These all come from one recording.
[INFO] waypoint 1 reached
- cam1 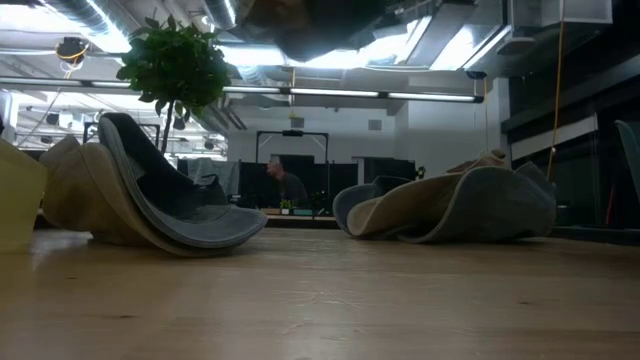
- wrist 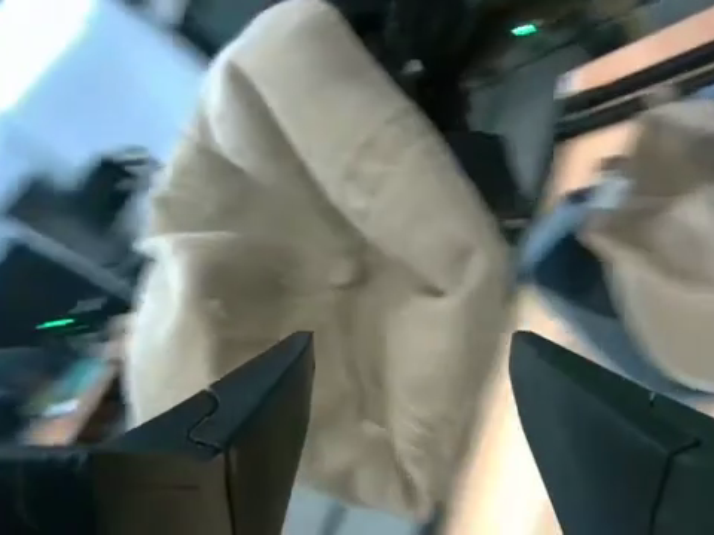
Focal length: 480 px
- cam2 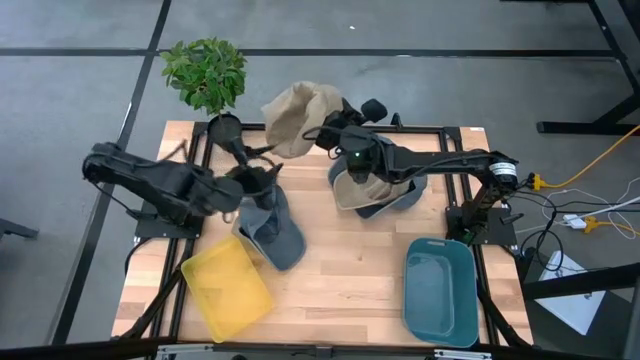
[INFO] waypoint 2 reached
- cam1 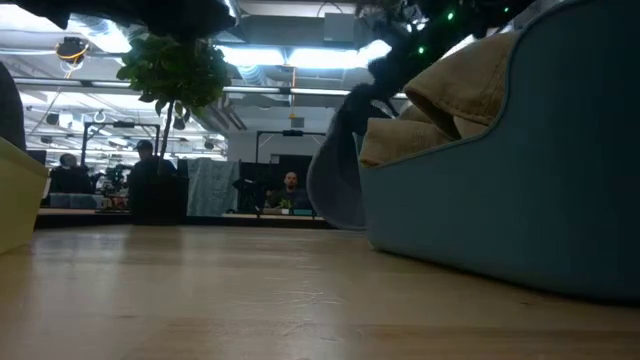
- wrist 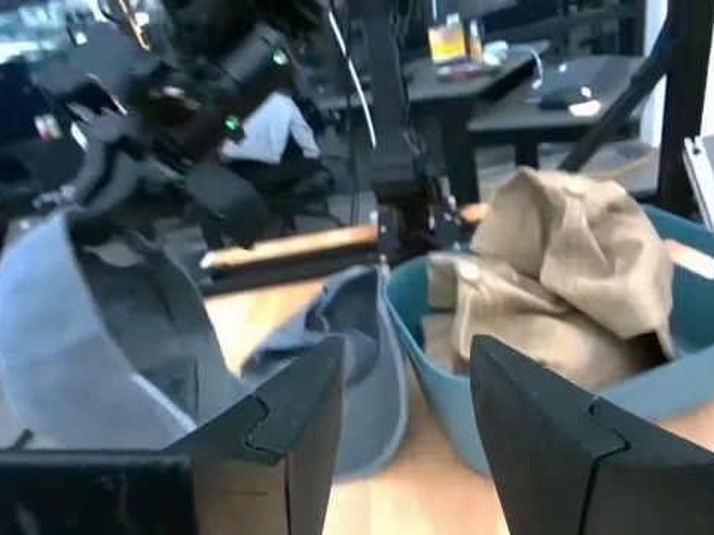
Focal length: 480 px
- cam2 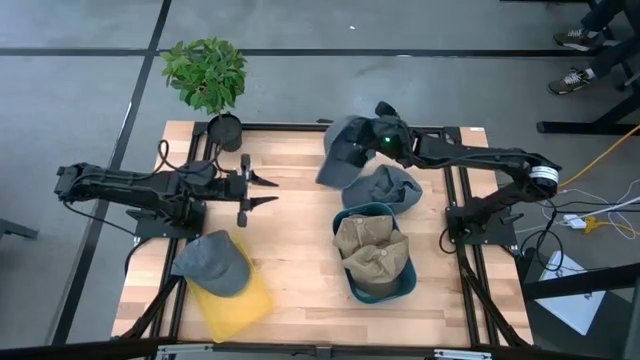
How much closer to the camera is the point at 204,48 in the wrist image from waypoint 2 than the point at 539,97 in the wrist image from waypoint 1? 2.12 meters
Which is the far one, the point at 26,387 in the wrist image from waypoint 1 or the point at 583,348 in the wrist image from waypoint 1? The point at 26,387 in the wrist image from waypoint 1
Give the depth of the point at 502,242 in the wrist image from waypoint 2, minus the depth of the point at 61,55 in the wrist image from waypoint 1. -3.15 meters
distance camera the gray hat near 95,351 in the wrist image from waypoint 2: 0.25 meters
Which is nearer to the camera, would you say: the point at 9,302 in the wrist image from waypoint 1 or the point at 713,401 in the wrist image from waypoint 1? The point at 713,401 in the wrist image from waypoint 1
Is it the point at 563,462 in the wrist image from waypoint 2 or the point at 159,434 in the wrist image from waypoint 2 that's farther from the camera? The point at 159,434 in the wrist image from waypoint 2
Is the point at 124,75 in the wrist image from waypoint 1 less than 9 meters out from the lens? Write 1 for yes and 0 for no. 1
